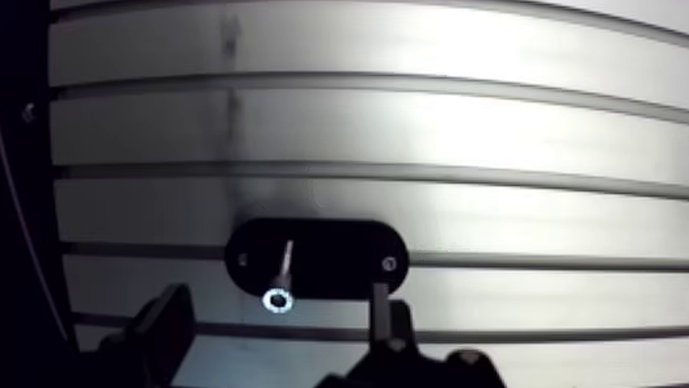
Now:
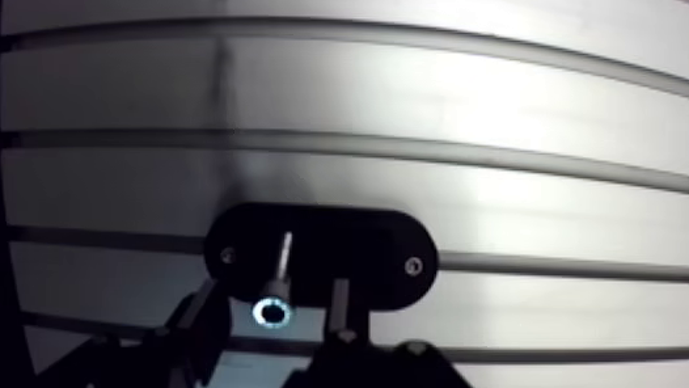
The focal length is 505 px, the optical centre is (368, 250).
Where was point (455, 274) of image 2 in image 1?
[423, 269]
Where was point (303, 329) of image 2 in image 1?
[304, 316]
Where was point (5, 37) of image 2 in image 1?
[53, 88]
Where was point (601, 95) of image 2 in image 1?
[544, 117]
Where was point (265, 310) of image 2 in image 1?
[272, 298]
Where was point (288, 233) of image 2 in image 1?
[290, 241]
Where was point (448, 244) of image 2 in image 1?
[418, 245]
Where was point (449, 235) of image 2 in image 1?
[418, 238]
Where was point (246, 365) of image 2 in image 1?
[256, 349]
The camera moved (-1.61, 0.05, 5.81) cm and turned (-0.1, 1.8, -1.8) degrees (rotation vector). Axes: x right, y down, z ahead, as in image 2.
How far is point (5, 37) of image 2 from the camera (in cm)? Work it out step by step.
Same point in image 1: (53, 88)
Lens distortion: too large to triangulate
Depth by eye ≈ 18.9 cm
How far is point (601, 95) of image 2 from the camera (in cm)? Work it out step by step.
Same point in image 1: (544, 117)
Lens distortion: too large to triangulate
Depth by eye ≈ 20.9 cm
